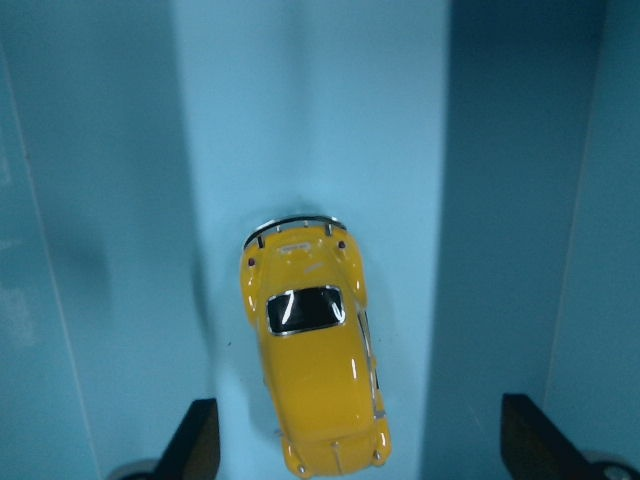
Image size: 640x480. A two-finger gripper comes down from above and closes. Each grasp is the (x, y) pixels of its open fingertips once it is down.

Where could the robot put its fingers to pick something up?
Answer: [[226, 331], [394, 295]]

